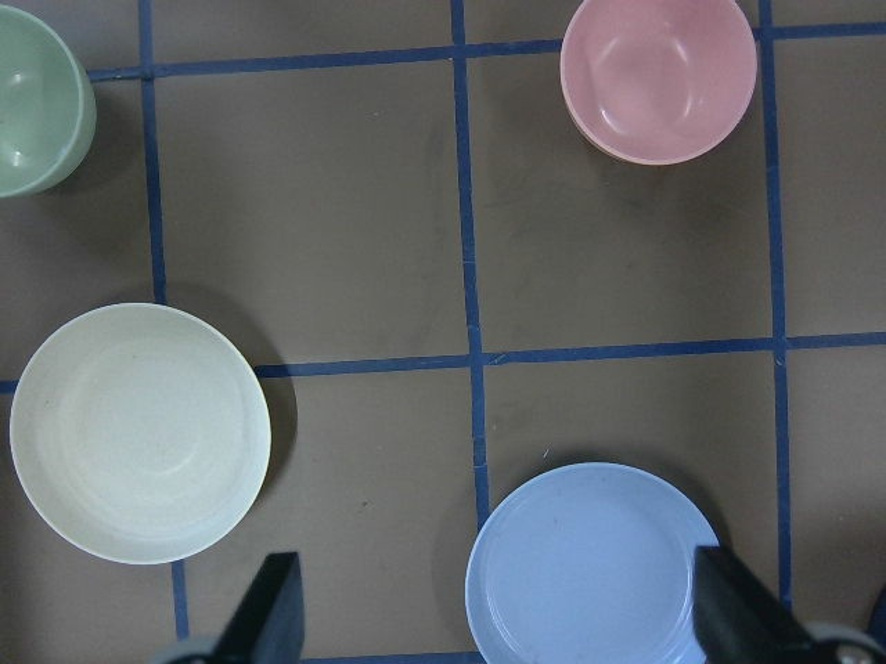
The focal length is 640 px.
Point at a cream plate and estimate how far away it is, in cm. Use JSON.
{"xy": [139, 432], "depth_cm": 50.6}
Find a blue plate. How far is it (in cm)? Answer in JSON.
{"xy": [597, 567], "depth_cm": 51.0}
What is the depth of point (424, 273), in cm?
50.5
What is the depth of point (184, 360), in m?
0.499
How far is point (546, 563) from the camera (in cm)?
51.0
